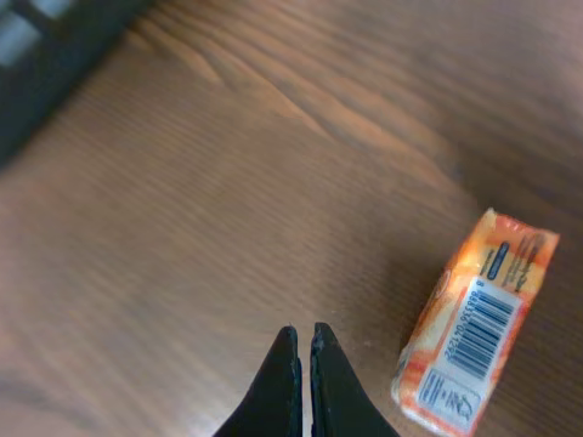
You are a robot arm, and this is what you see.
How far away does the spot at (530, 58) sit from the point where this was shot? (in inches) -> 8.4 inches
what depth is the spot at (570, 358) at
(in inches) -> 6.4 inches
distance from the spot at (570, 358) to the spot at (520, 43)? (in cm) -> 16.8 centimeters
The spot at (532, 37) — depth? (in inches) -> 8.6 inches
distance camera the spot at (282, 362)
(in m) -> 0.075 meters
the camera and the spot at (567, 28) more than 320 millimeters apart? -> Nope
